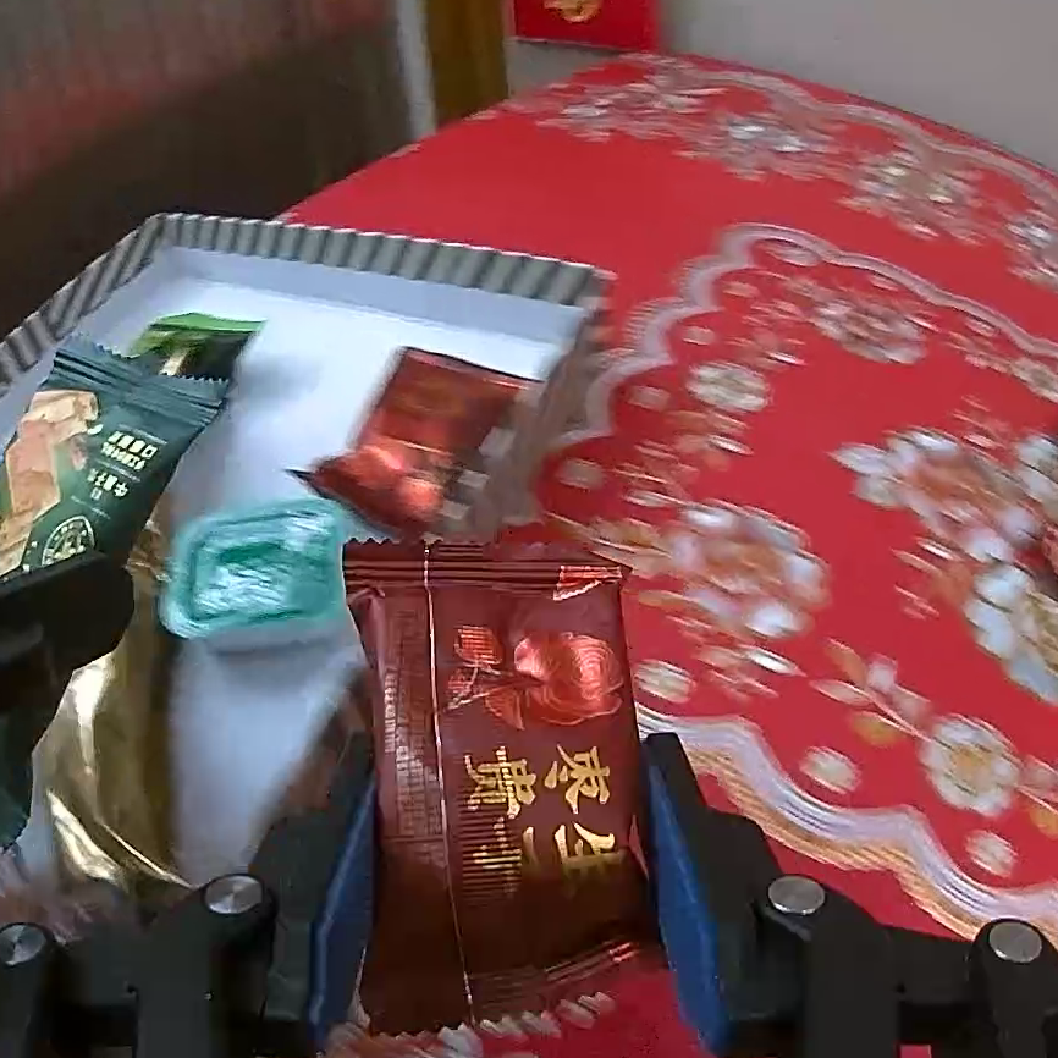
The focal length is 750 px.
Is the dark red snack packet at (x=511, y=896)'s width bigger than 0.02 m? yep
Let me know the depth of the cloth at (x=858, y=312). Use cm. 28.9 cm
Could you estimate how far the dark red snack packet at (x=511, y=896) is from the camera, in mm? 94 mm
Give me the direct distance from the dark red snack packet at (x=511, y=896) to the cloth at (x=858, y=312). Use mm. 288 mm
